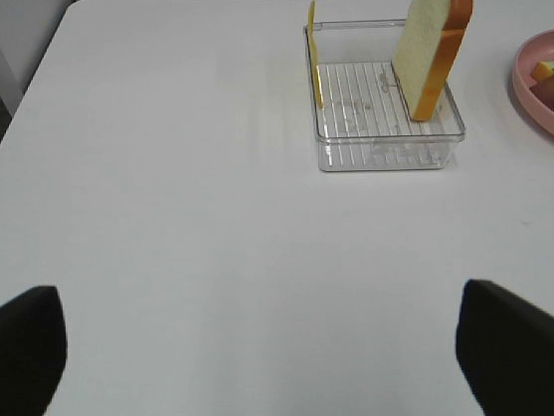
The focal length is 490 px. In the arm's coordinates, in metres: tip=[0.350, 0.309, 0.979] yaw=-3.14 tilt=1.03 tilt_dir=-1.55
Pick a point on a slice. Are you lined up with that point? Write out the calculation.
Slice: pixel (440, 10)
Going straight down, the gripper lands: below the image
Error right in the image ~ 0.163 m
Error up in the image ~ 0.355 m
Image right, in the arm's axes = (cos(yaw), sin(yaw)) = (cos(-3.14), sin(-3.14)) = (-1.000, -0.002)
Image up, in the arm's axes = (-sin(yaw), cos(yaw)) = (0.002, -1.000)
Move = error right * image right + error up * image up = 0.163 * (-1.000, -0.002) + 0.355 * (0.002, -1.000) = (-0.162, -0.355) m
Goal = tip + move = (0.350, 0.309) + (-0.162, -0.355) = (0.188, -0.046) m
Distance to move = sqrt((-0.162)**2 + (-0.355)**2) = 0.390 m
Lined up (within 0.02 m)? 0.390 >= 0.02, so no
